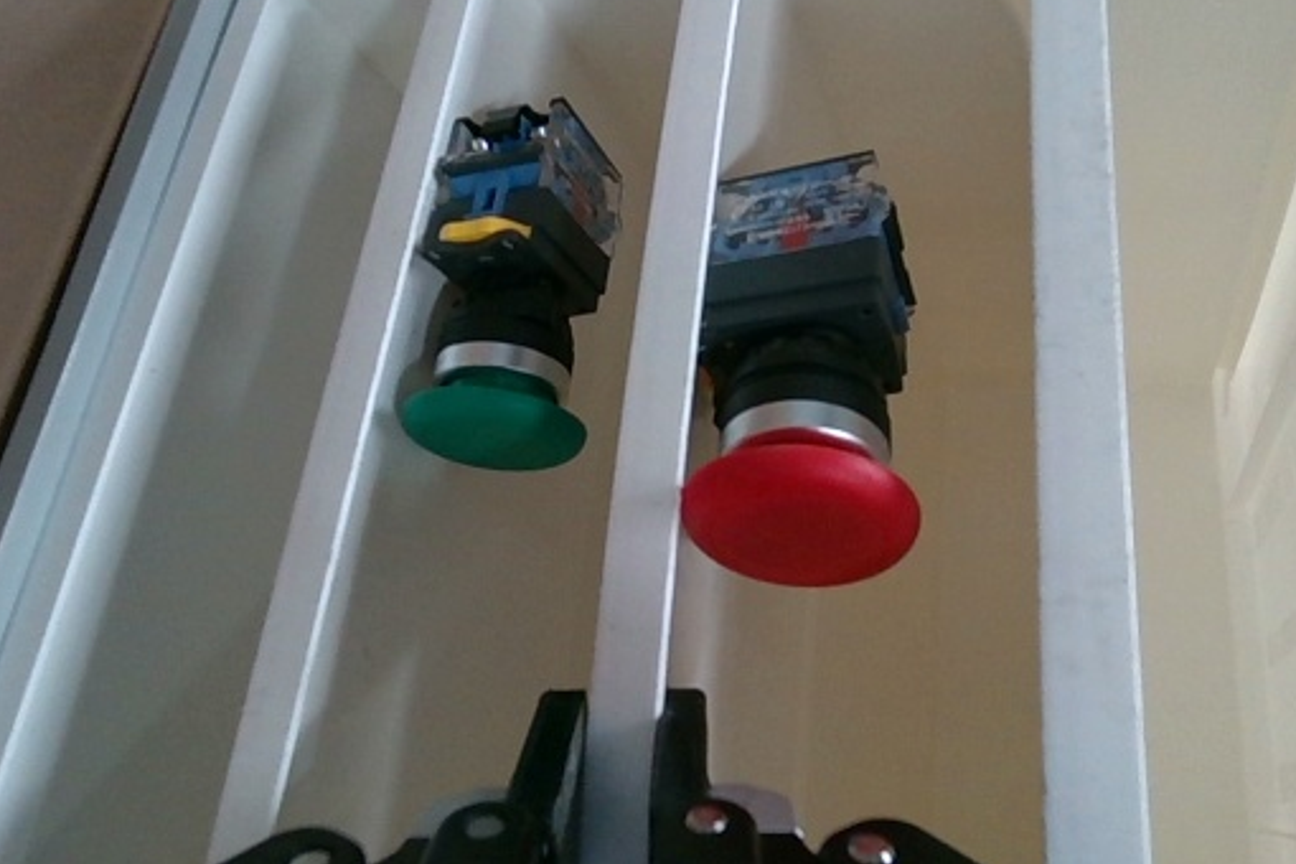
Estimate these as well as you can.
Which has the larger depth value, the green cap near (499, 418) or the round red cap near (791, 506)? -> the green cap
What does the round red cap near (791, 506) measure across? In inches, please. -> around 1.4 inches
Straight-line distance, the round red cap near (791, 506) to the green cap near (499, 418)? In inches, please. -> around 2.7 inches
